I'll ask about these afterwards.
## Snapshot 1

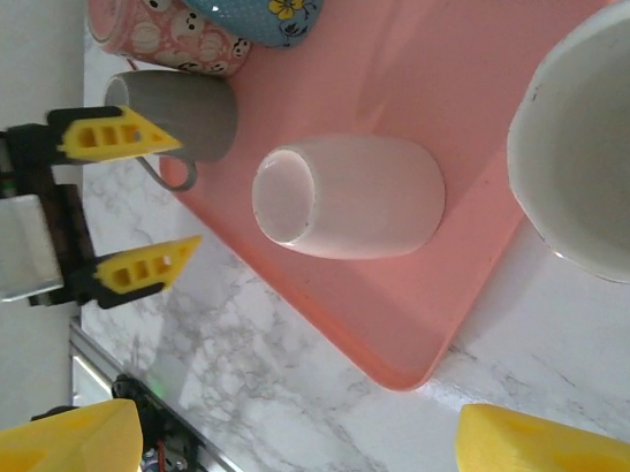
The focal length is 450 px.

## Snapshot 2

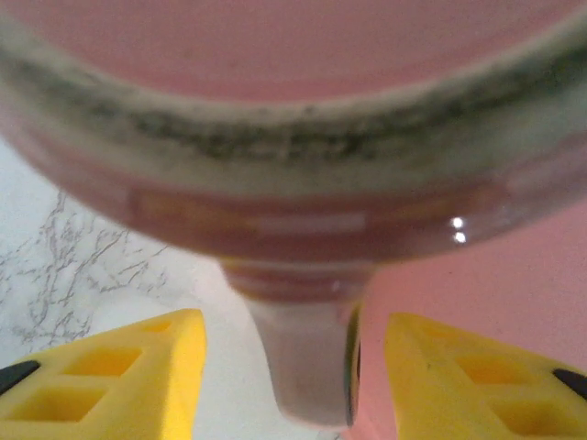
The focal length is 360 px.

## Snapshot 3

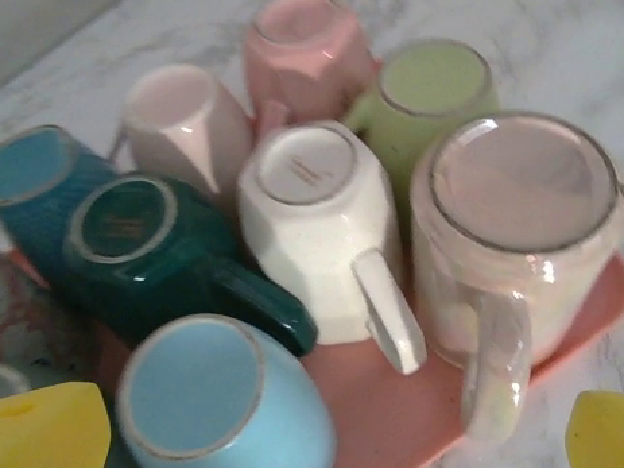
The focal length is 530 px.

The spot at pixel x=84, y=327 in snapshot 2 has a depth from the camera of 154mm.
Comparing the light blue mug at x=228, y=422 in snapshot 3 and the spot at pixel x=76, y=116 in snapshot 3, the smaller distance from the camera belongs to the light blue mug at x=228, y=422 in snapshot 3.
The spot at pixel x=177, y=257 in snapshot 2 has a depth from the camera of 150mm.
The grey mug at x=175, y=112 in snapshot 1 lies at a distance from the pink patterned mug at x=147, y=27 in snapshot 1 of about 69mm.
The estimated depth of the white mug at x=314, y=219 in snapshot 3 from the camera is 224mm.
